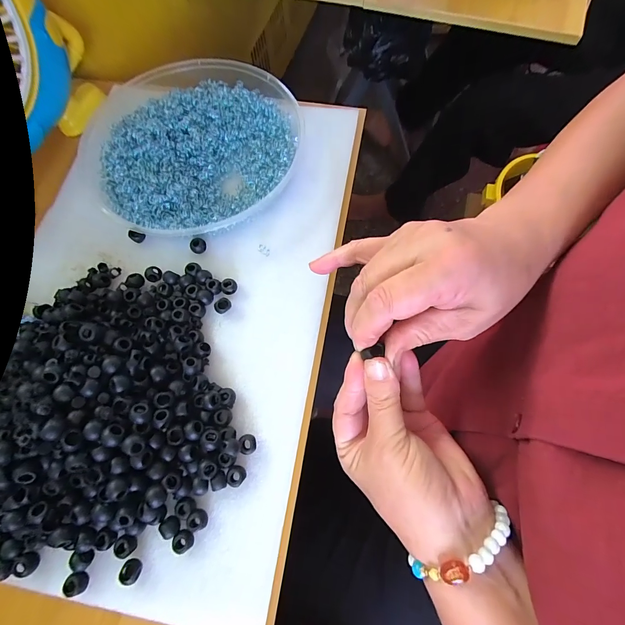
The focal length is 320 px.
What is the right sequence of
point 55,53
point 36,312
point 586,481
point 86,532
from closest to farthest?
point 586,481
point 86,532
point 36,312
point 55,53

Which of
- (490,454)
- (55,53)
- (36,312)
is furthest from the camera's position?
(55,53)

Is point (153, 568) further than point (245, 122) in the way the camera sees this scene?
No

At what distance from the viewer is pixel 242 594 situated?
0.245m

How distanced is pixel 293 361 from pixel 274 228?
144 millimetres

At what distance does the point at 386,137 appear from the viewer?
1.060 meters

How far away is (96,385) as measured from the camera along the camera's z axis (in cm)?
25.9

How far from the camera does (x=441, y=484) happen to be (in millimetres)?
182

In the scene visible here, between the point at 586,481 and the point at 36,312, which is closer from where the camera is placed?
the point at 586,481

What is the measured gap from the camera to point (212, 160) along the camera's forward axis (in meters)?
0.370

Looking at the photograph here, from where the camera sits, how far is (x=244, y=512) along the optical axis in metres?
0.264

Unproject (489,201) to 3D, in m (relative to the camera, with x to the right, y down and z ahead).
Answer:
(0.301, -0.189, 0.549)

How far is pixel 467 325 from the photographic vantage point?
0.195m

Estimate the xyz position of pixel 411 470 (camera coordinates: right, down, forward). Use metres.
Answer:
(0.055, 0.088, 0.181)

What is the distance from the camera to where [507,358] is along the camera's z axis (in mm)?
217

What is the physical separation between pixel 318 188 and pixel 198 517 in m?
0.344

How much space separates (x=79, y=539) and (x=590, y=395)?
355 mm

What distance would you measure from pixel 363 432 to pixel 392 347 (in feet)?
0.212

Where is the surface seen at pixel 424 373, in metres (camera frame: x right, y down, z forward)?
(0.090, 0.049, 0.262)

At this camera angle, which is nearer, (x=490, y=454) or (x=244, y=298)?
(x=490, y=454)

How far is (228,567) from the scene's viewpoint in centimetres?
25.1

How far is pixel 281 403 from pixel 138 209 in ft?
0.819

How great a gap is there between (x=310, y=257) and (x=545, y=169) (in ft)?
0.673
